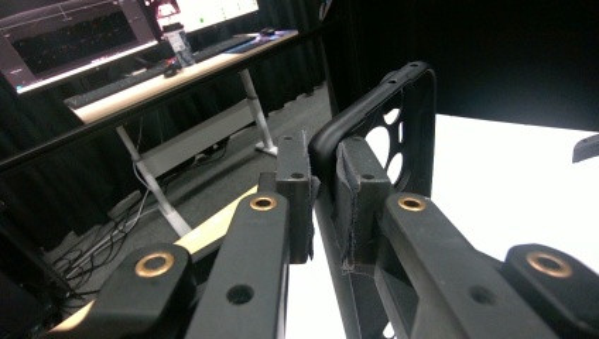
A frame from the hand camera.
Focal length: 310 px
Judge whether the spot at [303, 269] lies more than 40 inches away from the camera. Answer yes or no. No.
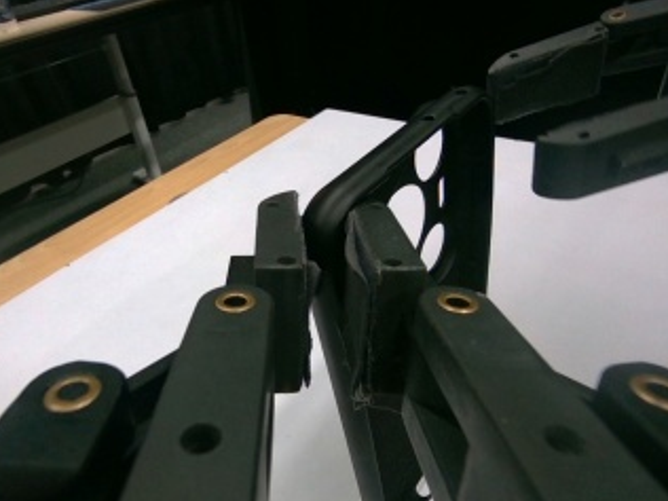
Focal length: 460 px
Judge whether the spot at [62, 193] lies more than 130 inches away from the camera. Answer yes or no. No.
